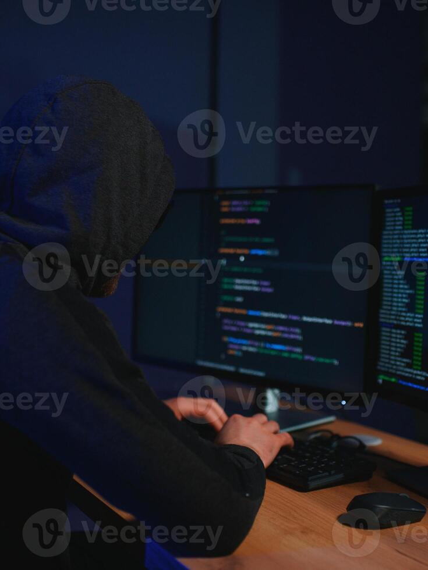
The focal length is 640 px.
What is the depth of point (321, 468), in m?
1.179
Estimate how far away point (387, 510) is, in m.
0.984
